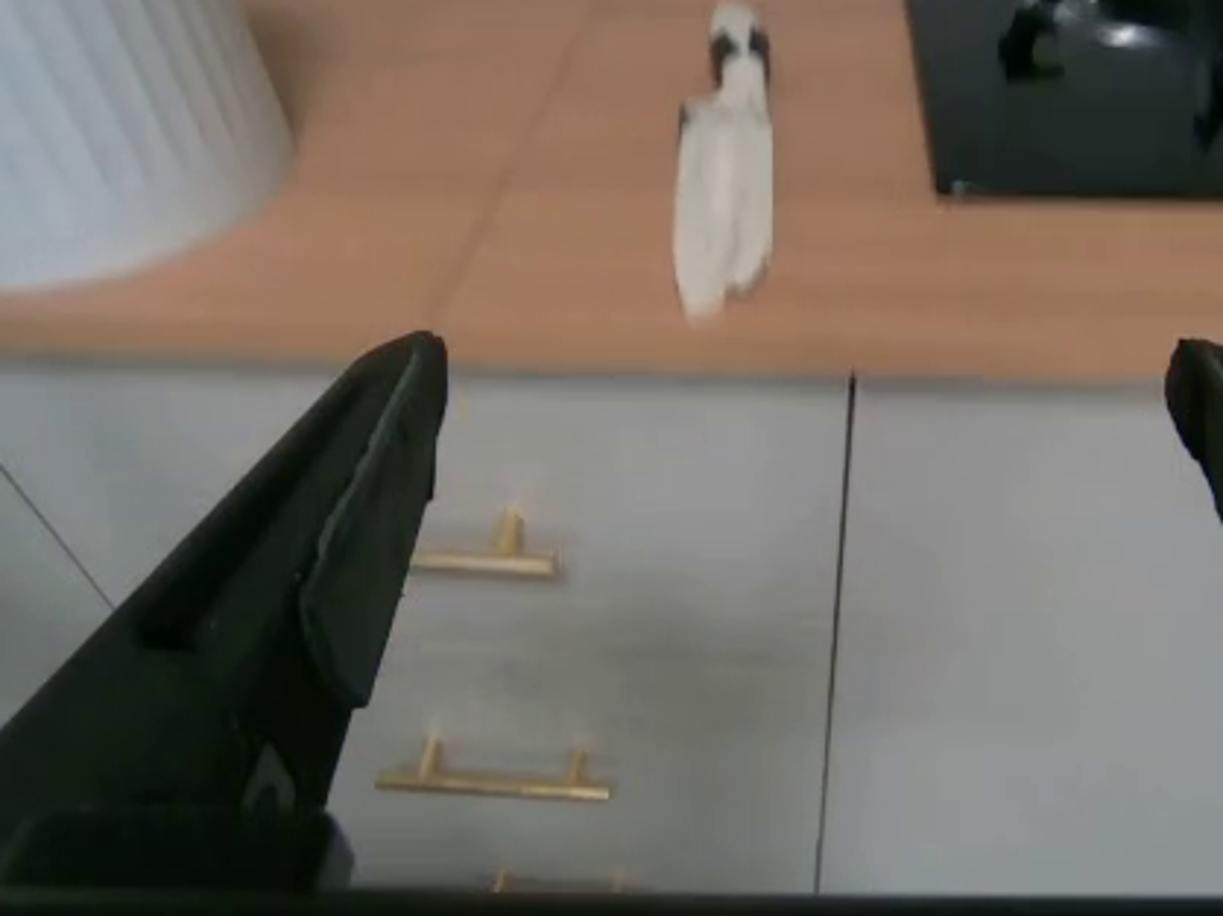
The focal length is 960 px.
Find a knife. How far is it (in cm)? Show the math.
Location: (727, 171)
Edge pixels: (677, 159), (773, 159)
Size in pixels = 773 - 677 = 96 px
Physical size ~ 4.0 cm
Depth = focal length * physical size / size in pixels = 960 * 4.0 / 96 = 40.0 cm
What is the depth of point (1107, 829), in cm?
61.6
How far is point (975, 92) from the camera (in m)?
0.43
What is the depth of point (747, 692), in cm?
50.2
